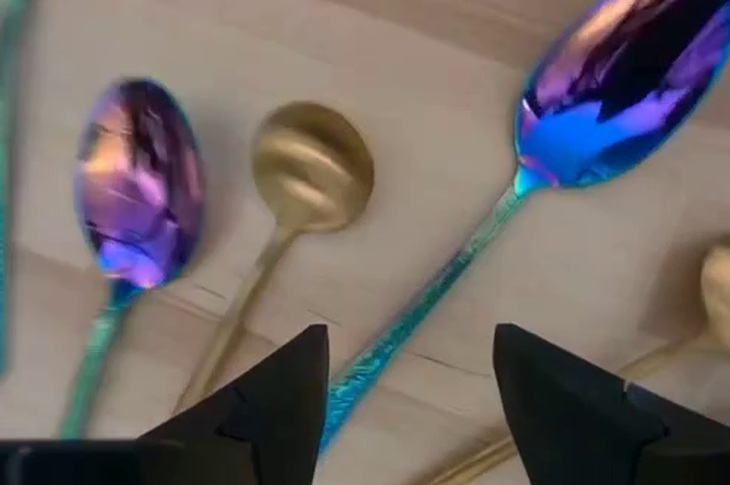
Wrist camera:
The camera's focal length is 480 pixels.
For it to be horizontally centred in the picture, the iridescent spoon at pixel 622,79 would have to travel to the left.
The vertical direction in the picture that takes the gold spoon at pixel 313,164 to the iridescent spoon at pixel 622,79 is up.
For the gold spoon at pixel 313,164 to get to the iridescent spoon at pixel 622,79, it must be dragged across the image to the right.
